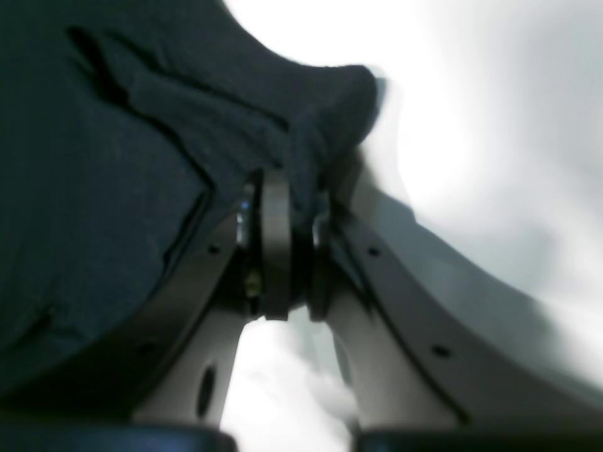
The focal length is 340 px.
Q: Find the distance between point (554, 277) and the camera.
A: That's 94 millimeters.
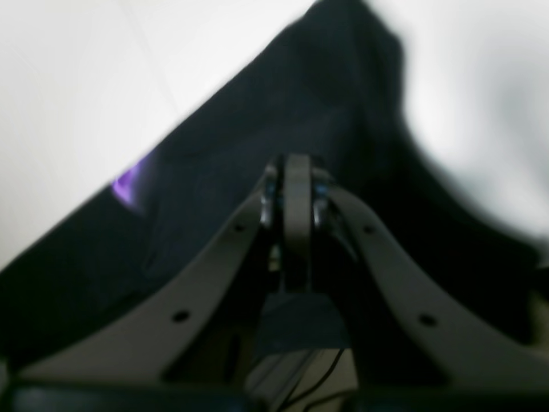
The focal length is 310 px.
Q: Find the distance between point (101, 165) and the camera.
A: That's 322 millimeters.
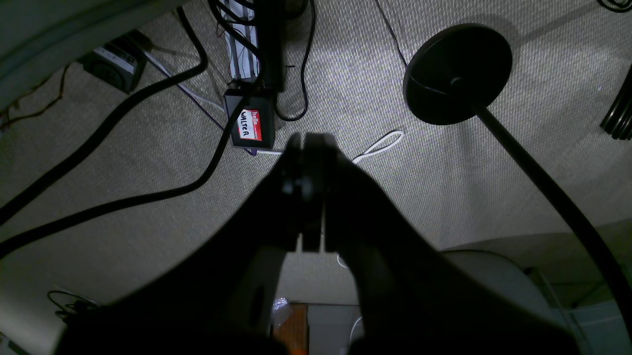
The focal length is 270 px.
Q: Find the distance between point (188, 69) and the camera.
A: That's 600 millimeters.
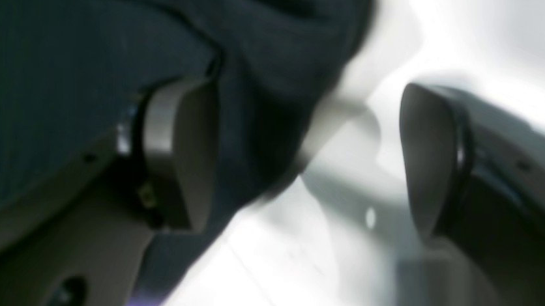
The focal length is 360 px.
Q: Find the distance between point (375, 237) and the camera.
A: That's 133 millimeters.
